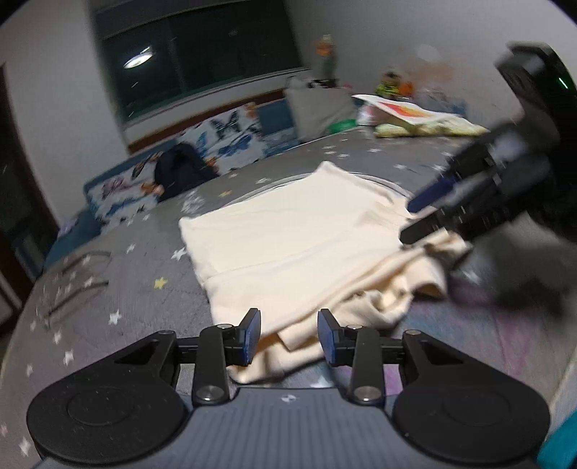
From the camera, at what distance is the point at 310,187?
42.3cm

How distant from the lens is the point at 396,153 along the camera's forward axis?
48.1 centimetres

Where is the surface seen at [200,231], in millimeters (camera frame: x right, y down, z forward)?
(-129, -26, 376)

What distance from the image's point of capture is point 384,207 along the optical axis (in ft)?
0.988

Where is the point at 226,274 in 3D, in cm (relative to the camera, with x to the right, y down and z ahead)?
(-5.9, 2.4, 25.0)

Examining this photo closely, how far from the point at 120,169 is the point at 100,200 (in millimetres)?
254

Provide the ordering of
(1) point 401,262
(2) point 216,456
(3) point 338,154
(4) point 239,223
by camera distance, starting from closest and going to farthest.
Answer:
(2) point 216,456, (1) point 401,262, (4) point 239,223, (3) point 338,154

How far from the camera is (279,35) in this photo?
2.264m

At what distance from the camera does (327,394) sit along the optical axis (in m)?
0.058

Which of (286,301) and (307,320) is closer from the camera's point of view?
(307,320)

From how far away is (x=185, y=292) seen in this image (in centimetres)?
28.3

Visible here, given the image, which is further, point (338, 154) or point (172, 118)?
point (172, 118)

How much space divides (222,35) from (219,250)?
9.278 feet

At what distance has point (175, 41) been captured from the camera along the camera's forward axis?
72.86 inches

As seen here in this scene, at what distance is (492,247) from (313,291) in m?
0.196

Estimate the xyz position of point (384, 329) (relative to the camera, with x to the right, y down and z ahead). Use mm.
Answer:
(71, 59, 183)

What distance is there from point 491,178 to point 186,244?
0.349m

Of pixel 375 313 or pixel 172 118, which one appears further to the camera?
pixel 172 118

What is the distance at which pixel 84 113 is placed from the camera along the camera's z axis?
4.321ft

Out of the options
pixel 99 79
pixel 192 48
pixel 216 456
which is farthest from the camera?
pixel 192 48

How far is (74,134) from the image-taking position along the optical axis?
4.393 feet

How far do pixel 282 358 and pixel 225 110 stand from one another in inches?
93.90

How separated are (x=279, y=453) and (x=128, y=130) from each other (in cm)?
261.4
